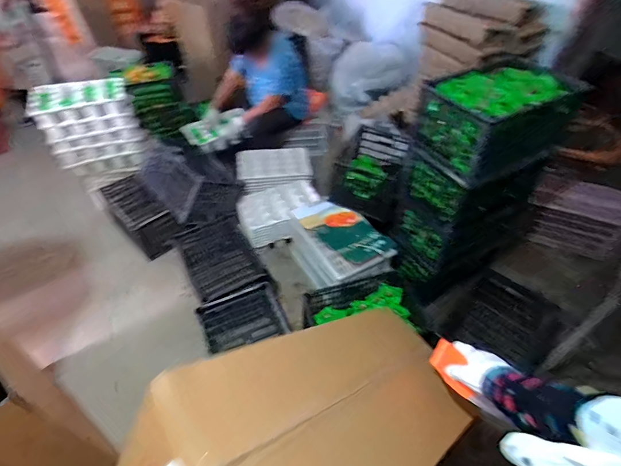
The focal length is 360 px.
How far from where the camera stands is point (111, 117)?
192.2 centimetres

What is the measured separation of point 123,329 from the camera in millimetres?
1551

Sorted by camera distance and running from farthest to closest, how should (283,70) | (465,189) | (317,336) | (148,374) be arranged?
(283,70)
(148,374)
(465,189)
(317,336)

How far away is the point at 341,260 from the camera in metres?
1.587

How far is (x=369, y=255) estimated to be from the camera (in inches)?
61.11

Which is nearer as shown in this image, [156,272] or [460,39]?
[156,272]

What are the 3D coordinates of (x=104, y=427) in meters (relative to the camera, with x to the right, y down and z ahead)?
(-0.744, 0.701, 1.300)

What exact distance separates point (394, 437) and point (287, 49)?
2101 millimetres

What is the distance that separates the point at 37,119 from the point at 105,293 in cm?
91.4

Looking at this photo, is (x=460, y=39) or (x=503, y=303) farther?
(x=460, y=39)

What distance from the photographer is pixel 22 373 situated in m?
1.299

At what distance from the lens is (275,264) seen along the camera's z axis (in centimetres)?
198.7

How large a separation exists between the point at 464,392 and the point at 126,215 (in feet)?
5.661

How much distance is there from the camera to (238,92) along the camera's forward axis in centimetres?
233.3

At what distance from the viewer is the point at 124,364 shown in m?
1.464

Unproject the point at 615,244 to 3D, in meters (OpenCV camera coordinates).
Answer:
(1.518, 0.059, 1.794)

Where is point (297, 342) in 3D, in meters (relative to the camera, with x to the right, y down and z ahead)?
(-0.027, 0.220, 0.725)

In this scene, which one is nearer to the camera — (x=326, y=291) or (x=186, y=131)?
(x=326, y=291)

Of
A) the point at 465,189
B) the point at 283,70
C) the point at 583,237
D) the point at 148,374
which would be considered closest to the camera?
the point at 465,189

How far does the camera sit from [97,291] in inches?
65.67

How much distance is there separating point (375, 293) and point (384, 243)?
236mm

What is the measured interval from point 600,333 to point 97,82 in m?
2.595

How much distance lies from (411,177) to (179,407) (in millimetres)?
1237
